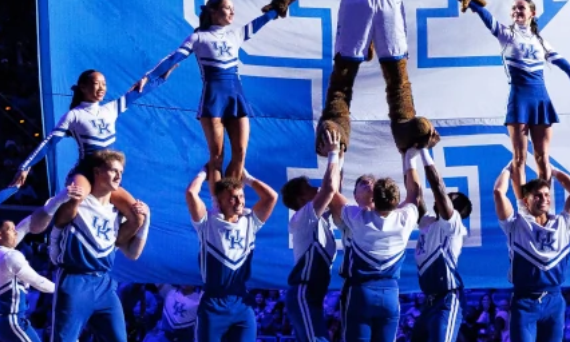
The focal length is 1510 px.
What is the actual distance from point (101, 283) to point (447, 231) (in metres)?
2.31

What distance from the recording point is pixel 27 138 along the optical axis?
26735mm

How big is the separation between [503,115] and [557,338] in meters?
4.04

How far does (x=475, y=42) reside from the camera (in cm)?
1398

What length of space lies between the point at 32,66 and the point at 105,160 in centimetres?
1918

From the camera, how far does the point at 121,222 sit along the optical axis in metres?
10.5

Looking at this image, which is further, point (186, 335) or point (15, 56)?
point (15, 56)

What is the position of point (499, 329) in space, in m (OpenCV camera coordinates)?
(2.25, 1.66, 15.83)

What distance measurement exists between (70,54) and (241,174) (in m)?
2.58

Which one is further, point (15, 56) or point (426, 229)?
point (15, 56)

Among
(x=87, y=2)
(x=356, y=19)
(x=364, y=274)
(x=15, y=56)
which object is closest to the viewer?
(x=364, y=274)

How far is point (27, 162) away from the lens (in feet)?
35.8

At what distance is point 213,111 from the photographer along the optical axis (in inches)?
458

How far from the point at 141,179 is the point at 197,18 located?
63.7 inches

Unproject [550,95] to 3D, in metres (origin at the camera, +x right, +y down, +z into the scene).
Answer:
(2.43, -0.69, 13.67)

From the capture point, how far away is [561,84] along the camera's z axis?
13749 millimetres

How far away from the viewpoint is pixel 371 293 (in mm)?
9589

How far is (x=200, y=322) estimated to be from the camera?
10118 millimetres

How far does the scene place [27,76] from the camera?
28.2m

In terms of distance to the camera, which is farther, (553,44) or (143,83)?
(553,44)

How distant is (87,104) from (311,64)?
3.42m

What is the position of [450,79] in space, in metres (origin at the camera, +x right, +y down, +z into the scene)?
(1.53, -0.85, 13.95)

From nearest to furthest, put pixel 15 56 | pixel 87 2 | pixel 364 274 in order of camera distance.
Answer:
pixel 364 274
pixel 87 2
pixel 15 56
